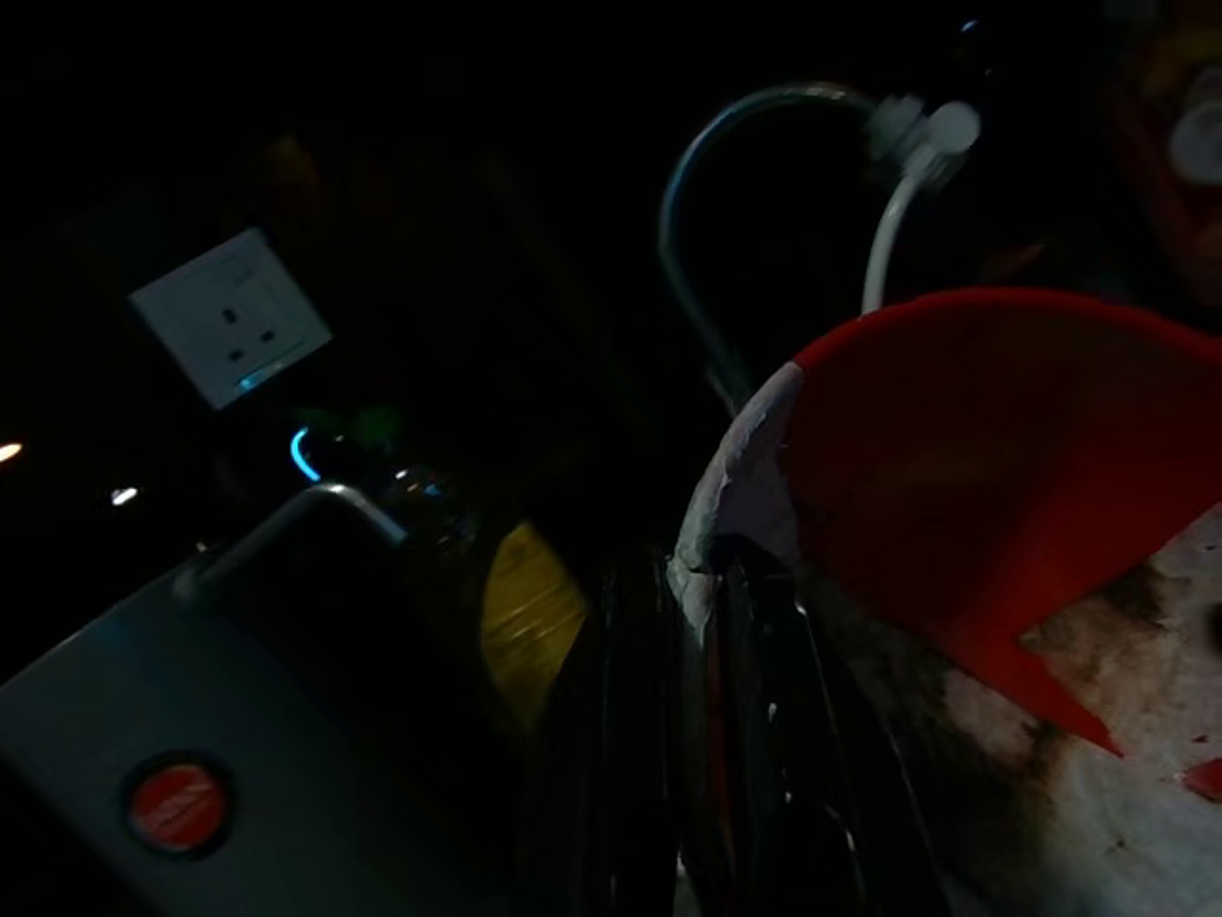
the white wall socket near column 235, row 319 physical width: 3.1 inches.
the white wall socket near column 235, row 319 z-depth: 17.8 inches.
